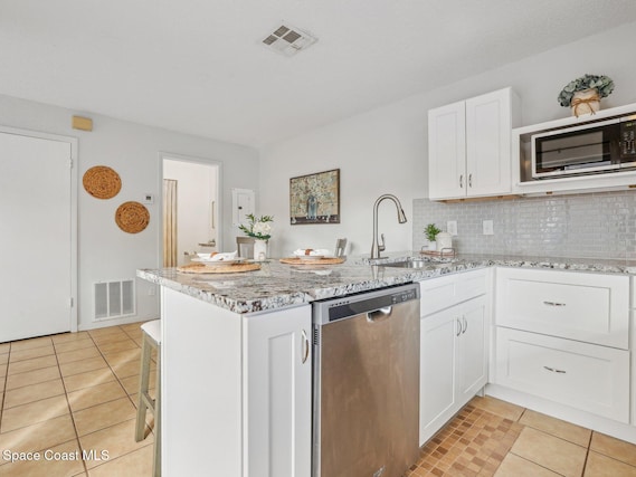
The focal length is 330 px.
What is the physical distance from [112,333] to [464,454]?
11.3ft

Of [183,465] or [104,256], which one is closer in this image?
[183,465]

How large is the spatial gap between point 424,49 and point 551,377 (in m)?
2.28

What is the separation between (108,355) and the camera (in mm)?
2822

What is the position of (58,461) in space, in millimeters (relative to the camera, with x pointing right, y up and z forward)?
(-1216, -1048, 1526)

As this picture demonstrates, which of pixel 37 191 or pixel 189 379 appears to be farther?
pixel 37 191

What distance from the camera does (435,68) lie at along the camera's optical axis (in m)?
2.66

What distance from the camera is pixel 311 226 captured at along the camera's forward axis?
427cm

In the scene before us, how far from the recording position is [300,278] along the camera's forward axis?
125 cm

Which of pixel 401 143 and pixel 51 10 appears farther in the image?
pixel 401 143

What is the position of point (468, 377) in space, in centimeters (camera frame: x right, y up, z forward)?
(85, -78, 186)

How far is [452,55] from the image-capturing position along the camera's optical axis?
246 centimetres

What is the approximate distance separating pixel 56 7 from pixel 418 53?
2.34 metres

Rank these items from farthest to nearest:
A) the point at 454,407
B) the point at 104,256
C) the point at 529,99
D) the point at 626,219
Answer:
the point at 104,256 > the point at 529,99 > the point at 626,219 > the point at 454,407

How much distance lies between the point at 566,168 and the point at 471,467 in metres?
1.77

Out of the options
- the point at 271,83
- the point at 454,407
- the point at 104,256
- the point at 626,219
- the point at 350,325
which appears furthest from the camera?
the point at 104,256

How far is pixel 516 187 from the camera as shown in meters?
2.27

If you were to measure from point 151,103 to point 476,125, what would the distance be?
10.0 feet

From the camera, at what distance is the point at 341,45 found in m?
2.33

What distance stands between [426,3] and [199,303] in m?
2.06

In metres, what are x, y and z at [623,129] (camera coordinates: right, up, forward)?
(1.68, 0.60, 1.83)

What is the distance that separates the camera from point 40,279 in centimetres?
330

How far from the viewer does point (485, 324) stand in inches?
79.8
